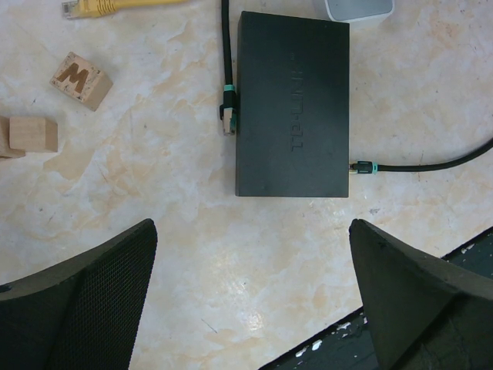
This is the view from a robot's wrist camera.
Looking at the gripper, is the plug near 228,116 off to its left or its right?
Left, I think.
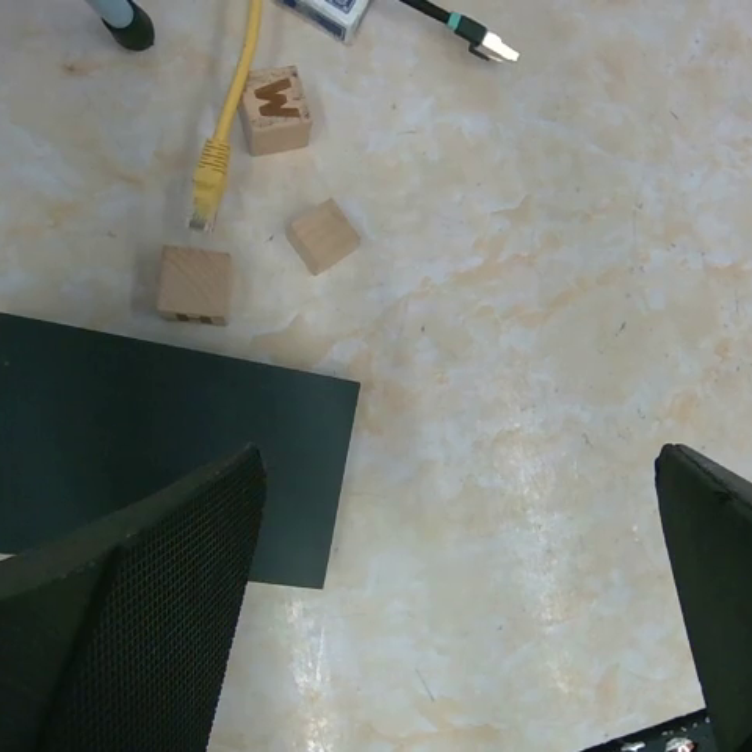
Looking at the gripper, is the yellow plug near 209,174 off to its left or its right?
Left, I think.
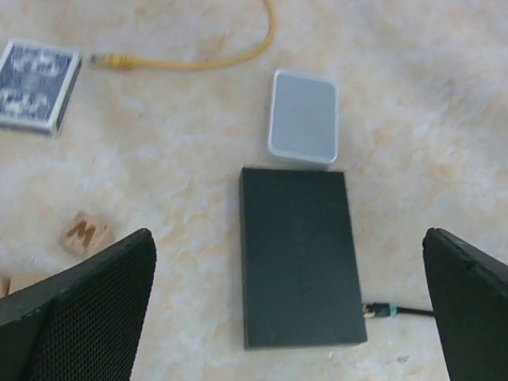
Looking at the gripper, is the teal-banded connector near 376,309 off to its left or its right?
Right, I think.
